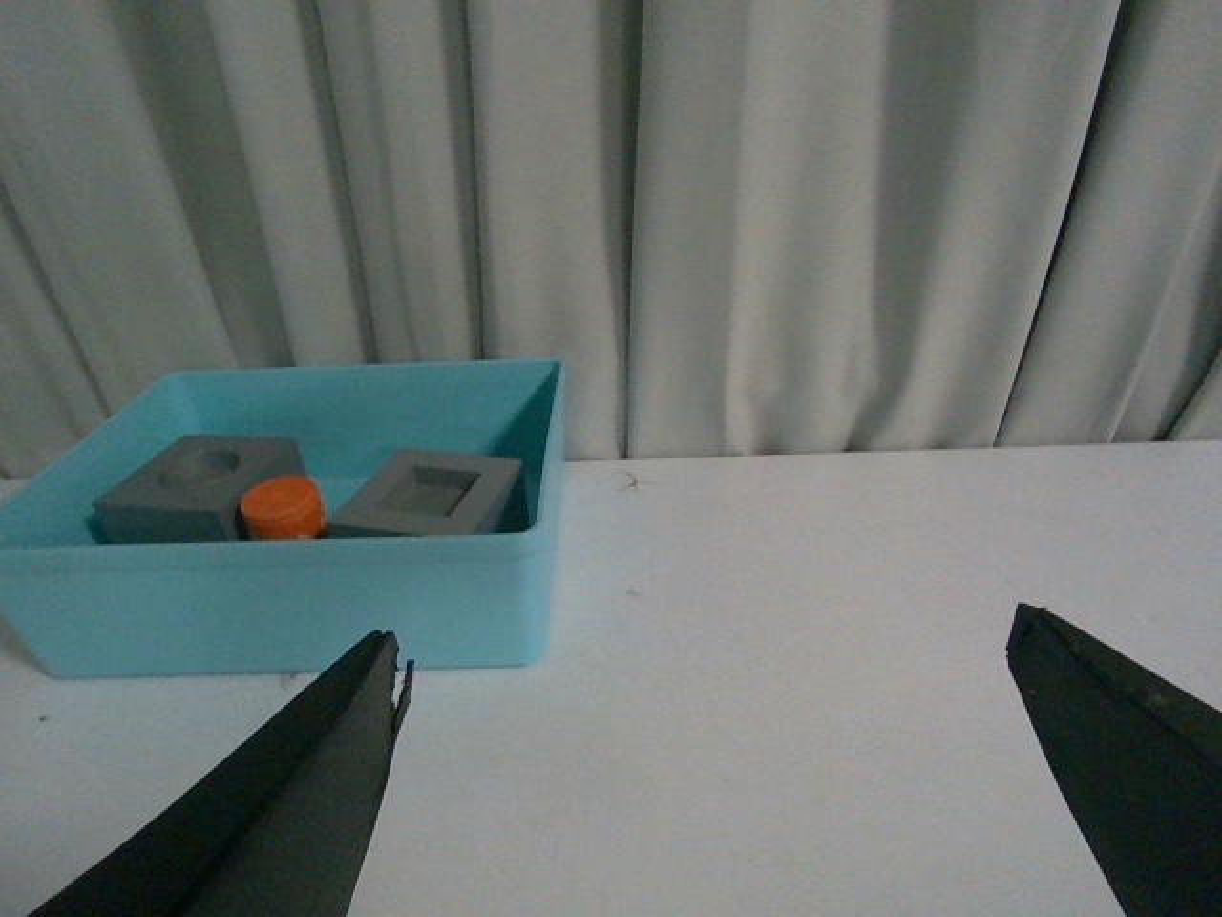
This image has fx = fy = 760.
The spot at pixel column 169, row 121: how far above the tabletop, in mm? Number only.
279
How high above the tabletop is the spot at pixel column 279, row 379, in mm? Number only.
96
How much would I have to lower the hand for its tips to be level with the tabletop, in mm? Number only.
267
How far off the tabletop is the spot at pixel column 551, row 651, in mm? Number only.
0
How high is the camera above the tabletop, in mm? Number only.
338
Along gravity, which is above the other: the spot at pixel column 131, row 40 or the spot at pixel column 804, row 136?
spot at pixel column 131, row 40
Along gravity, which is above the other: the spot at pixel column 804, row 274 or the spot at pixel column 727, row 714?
spot at pixel column 804, row 274
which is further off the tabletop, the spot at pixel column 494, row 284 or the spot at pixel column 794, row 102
spot at pixel column 794, row 102
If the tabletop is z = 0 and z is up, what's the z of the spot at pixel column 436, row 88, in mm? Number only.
296
